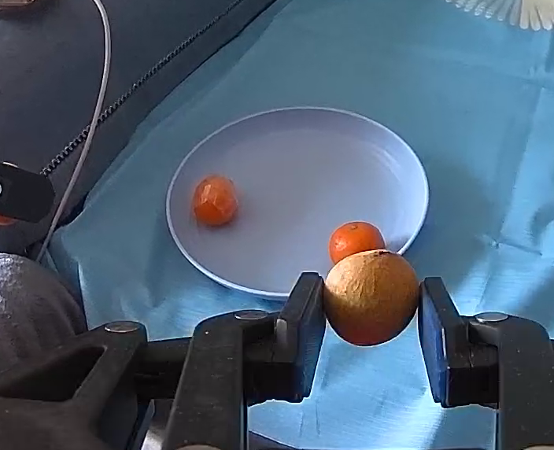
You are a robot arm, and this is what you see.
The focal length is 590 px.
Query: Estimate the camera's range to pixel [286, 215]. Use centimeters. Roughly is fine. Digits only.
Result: 46
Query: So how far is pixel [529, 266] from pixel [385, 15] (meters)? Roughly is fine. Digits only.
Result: 0.39
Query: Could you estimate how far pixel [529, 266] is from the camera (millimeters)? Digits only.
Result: 397
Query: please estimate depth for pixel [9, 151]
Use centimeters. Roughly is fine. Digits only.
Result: 42
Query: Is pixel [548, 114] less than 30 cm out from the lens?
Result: no
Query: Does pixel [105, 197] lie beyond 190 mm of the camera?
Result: yes
